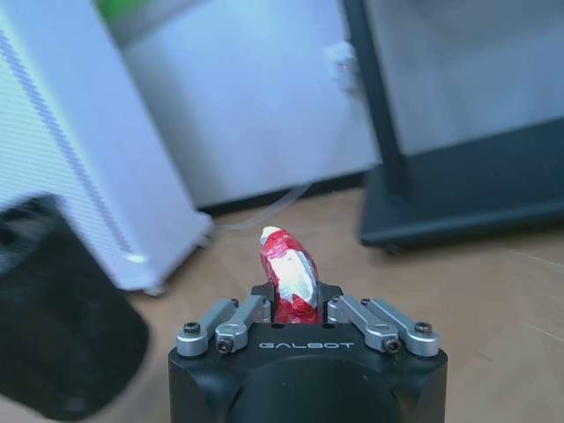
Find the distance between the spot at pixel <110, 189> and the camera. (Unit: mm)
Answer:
815 millimetres
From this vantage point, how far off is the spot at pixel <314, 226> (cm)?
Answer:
99.8 centimetres
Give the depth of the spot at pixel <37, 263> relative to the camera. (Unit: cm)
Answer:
39.6 centimetres
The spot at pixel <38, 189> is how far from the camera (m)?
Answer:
0.839 metres
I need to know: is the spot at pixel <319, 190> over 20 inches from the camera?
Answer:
yes
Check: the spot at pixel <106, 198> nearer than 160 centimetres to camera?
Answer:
yes
